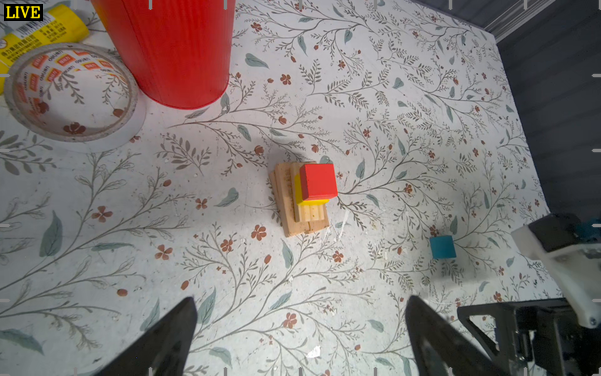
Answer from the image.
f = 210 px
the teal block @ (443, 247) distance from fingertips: 31.7 cm
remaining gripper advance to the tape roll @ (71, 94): 16.4 cm
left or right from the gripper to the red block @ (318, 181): Right
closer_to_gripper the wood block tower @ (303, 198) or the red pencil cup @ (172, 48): The wood block tower
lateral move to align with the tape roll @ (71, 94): Left: 22.2 cm
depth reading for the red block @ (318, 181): 19.4 cm
